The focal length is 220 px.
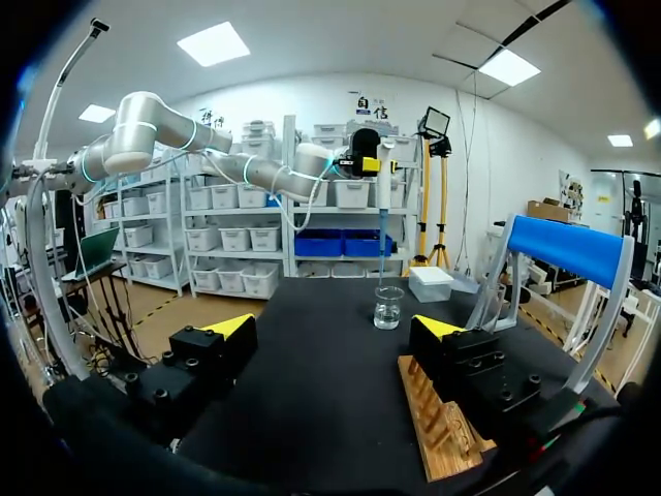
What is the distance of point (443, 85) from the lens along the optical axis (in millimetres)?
2019

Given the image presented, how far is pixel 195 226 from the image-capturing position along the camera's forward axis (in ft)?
7.844

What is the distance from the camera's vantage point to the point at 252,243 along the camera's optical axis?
78.78 inches

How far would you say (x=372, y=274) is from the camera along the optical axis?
6.995ft

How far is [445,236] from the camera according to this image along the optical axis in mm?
2381

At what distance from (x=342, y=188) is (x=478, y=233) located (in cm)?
193.8

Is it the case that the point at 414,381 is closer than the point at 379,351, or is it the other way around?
the point at 414,381

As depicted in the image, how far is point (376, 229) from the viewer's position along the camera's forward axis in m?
2.381

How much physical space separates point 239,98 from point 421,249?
108.09 inches

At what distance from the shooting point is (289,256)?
1933 mm

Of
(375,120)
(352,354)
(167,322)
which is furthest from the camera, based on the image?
(375,120)

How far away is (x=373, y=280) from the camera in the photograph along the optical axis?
740 millimetres

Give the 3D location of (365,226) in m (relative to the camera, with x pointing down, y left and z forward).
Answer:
(-0.172, -0.338, 2.425)

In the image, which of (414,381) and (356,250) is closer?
(414,381)

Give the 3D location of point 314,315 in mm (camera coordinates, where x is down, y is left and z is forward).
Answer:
(181, 50, 515)

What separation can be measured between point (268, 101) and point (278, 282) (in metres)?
2.120

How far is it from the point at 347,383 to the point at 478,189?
2839 mm
